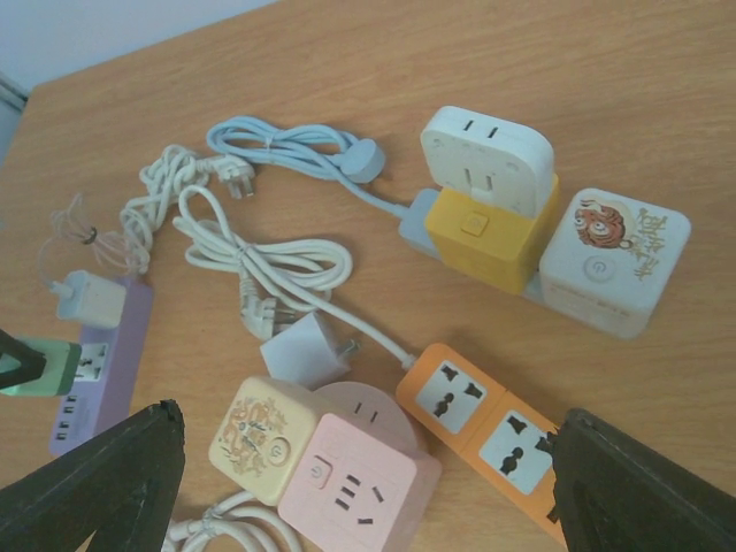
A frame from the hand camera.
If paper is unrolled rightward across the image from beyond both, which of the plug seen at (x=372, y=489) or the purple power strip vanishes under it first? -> The purple power strip.
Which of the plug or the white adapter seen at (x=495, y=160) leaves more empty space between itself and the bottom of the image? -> The white adapter.
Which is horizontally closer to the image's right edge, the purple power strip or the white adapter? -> The white adapter.
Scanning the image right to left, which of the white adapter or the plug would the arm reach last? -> The plug.
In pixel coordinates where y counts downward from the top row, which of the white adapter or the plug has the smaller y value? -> The white adapter.
